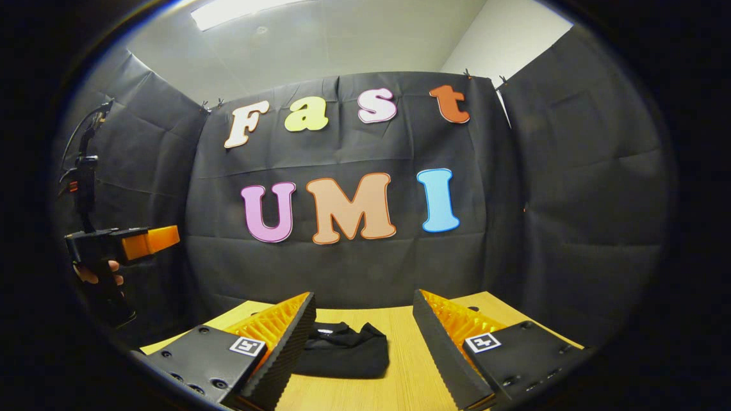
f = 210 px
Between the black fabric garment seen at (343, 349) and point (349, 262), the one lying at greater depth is point (349, 262).
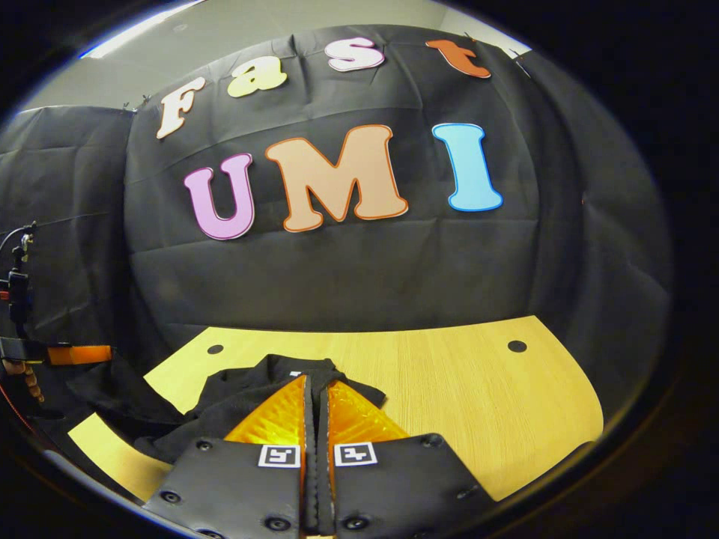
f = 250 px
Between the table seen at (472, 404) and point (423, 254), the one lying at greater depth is point (423, 254).
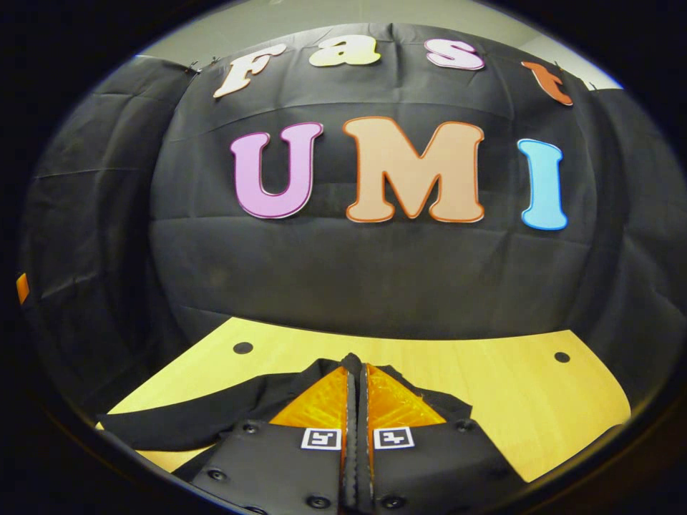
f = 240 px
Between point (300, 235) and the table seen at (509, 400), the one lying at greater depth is point (300, 235).
